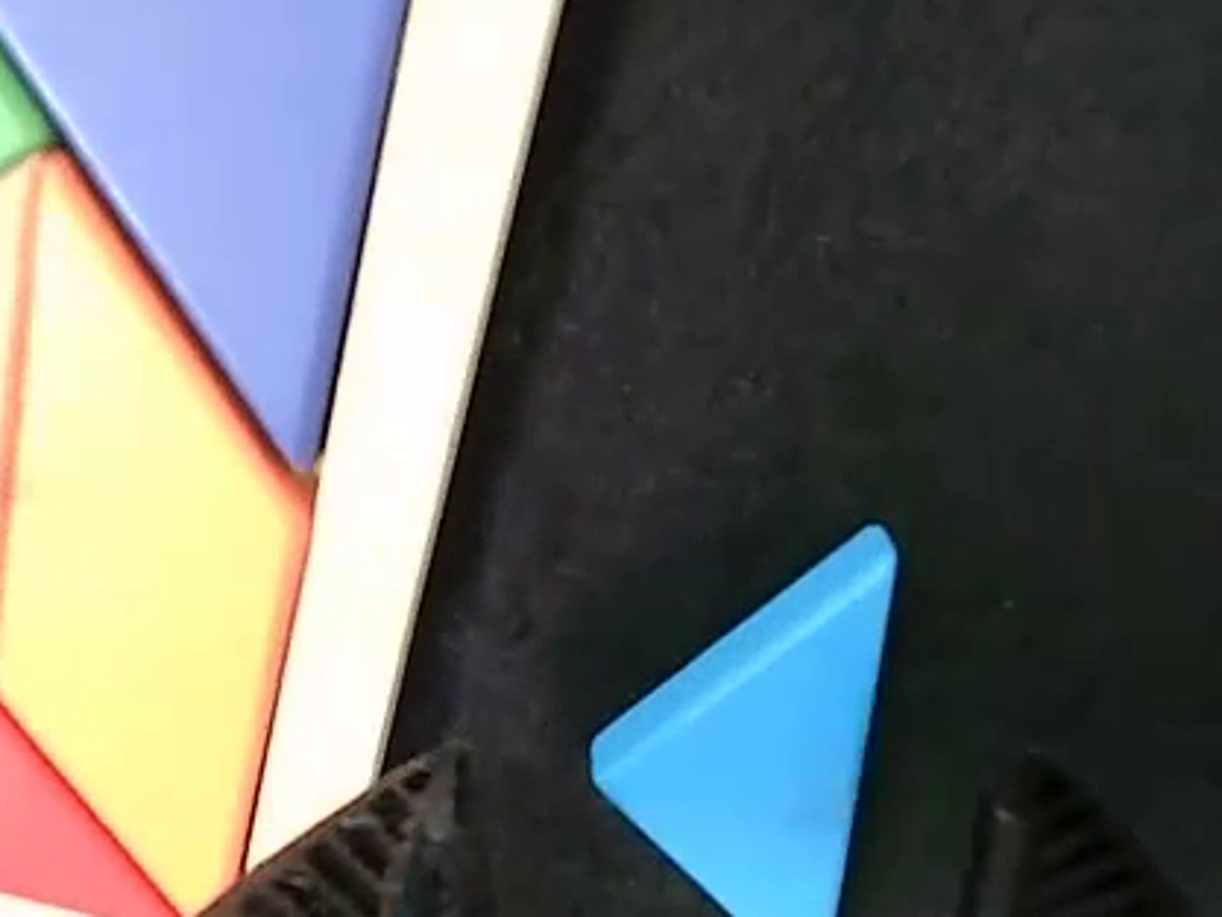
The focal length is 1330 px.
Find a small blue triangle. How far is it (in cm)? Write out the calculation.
Position in the image: (734, 766)
Opposite edges: (615, 717), (863, 760)
Apparent size = √((863 - 615)² + (760 - 717)²) = 252 px
True size ≈ 2.4 cm
Distance from the camera = focal length × true size / apparent size = 1330 × 2.4 / 252 = 12.7 cm
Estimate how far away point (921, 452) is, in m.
0.119
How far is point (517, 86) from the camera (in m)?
0.103
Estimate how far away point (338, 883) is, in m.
0.109
